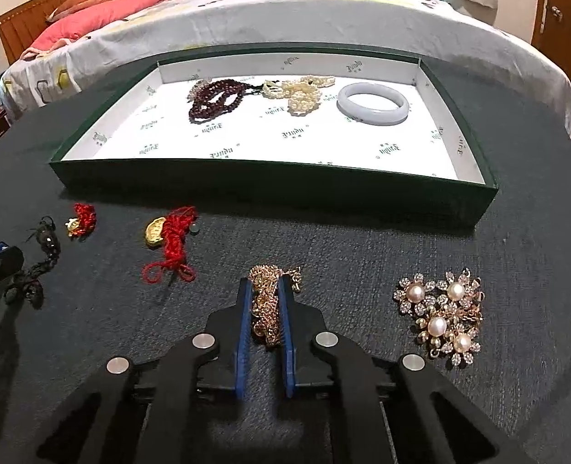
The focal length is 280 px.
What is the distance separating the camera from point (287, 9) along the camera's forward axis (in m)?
0.40

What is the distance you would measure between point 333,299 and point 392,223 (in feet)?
0.20

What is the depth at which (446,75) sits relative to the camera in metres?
0.32

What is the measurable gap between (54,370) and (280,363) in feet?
0.43

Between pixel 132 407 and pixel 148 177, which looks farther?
pixel 148 177

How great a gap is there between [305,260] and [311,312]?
1.96 inches

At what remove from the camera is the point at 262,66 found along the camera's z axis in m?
0.28

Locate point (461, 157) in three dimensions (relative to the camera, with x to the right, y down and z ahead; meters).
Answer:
(0.129, -0.052, 0.170)

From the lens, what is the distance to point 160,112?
25.6 cm

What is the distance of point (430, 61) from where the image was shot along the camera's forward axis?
0.35m

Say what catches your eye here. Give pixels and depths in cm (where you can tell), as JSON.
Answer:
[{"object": "green tray", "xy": [262, 180], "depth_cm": 15.1}, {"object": "white bangle", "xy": [374, 109]}, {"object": "pearl string", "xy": [301, 91]}, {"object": "dark red bead bracelet", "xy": [216, 98]}, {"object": "gold chain necklace", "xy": [269, 313]}]

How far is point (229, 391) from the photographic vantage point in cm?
6.4

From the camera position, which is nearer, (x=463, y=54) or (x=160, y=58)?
(x=463, y=54)

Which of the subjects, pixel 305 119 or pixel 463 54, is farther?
pixel 463 54

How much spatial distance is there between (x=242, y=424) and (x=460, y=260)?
14.1 cm

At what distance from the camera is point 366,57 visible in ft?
0.84

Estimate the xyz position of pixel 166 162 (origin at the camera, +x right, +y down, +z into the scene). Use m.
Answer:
(-0.069, -0.040, 0.149)

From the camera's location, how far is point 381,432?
0.05 metres
